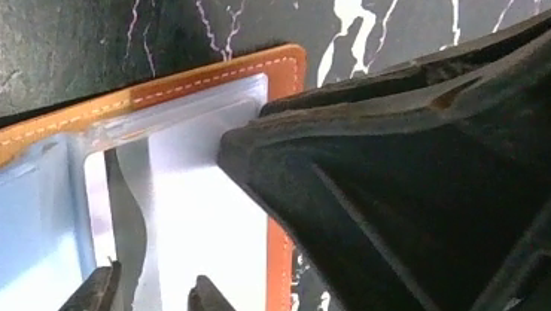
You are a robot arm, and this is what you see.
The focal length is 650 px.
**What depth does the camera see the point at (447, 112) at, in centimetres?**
11.5cm

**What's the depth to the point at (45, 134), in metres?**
0.145m

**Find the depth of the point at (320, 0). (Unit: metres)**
0.192m

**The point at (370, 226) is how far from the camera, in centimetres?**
14.2cm

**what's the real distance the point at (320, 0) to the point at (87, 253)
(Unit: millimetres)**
97mm

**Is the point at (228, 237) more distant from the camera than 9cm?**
yes

